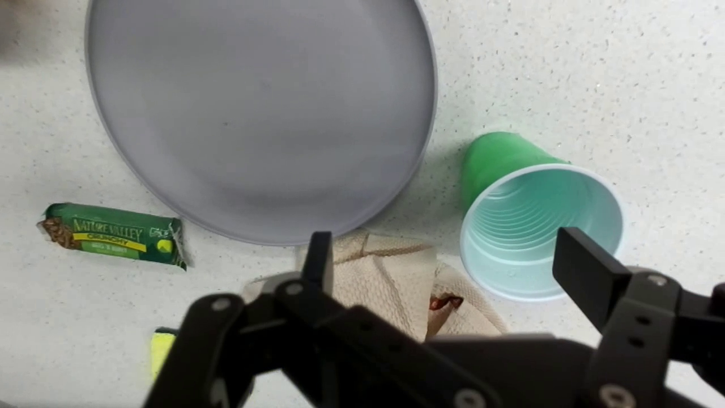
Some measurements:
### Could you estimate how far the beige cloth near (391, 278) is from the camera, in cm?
35.5 centimetres

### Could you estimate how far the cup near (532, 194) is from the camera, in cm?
32.3 centimetres

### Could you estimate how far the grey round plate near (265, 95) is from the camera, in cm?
32.8 centimetres

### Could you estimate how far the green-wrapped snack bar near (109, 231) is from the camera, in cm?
37.0 centimetres

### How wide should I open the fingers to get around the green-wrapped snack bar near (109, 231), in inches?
1.6 inches

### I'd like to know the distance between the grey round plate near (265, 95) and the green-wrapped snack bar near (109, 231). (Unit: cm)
18.9 centimetres

